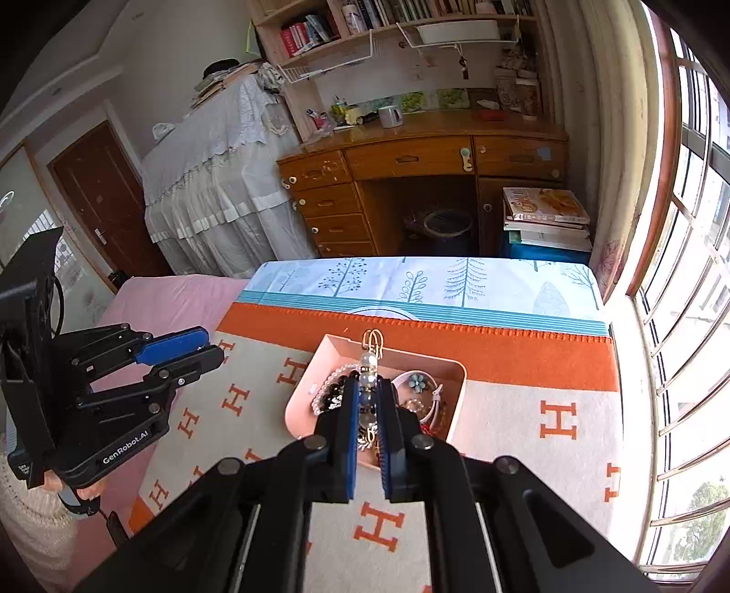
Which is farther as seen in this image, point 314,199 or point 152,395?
point 314,199

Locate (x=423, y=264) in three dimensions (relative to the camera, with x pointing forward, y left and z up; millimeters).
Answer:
(458, -97, 83)

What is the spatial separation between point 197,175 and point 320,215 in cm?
81.6

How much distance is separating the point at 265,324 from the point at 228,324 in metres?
0.100

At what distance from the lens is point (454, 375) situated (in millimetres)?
289

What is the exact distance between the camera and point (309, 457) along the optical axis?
0.237 ft

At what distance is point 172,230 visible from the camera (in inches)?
63.81

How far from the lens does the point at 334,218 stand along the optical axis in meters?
1.263

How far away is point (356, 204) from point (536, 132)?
2.637ft

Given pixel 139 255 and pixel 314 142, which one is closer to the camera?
pixel 314 142

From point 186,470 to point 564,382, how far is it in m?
0.537

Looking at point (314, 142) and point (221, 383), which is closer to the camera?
point (221, 383)

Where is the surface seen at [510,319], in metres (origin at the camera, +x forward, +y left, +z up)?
(0.339, -0.194, -0.006)

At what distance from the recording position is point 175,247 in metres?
1.810

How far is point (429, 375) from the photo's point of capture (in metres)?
0.312

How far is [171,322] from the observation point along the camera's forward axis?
836 mm

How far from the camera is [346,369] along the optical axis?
0.347 m
